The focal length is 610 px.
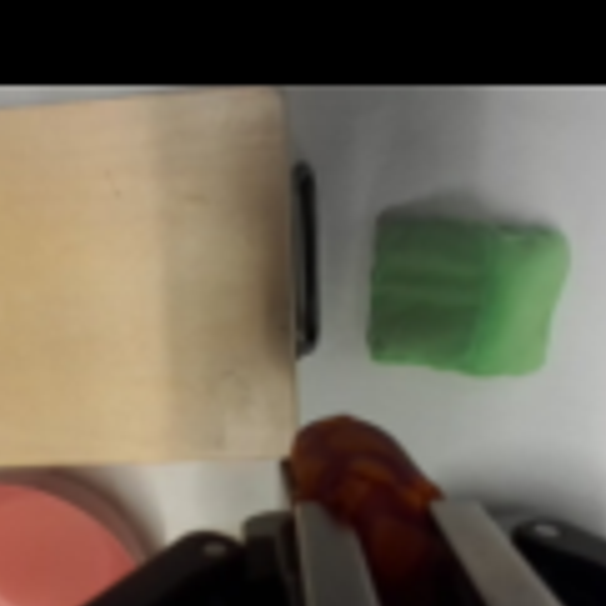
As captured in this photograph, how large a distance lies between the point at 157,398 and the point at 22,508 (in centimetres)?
18.4

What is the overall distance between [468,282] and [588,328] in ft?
0.317

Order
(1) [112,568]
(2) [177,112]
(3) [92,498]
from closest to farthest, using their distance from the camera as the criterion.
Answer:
(2) [177,112], (3) [92,498], (1) [112,568]

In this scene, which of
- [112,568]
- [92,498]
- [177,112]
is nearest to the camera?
[177,112]

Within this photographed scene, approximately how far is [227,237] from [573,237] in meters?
0.209

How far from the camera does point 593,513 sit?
38.9 cm

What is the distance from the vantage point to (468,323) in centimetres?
32.4

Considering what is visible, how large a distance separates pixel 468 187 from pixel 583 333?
0.106 meters

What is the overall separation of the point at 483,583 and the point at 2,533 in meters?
0.366

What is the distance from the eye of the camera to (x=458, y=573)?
96 millimetres

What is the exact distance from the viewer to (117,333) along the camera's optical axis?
0.248m

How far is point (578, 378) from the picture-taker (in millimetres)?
376

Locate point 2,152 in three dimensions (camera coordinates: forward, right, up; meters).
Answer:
(0.236, -0.118, 0.060)

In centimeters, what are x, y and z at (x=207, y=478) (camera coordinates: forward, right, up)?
(37.0, -6.0, -11.1)

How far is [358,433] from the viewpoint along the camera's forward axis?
5.64 inches

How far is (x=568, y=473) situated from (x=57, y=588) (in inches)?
13.26

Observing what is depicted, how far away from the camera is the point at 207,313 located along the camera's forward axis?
250 millimetres

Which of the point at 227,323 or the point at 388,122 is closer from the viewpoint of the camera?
the point at 227,323

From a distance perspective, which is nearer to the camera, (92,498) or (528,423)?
(92,498)

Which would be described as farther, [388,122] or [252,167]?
[388,122]

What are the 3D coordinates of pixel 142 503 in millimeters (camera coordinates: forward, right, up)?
(369, -103, -129)

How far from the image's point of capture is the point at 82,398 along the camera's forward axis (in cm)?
25.0

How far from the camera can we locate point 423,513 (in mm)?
116
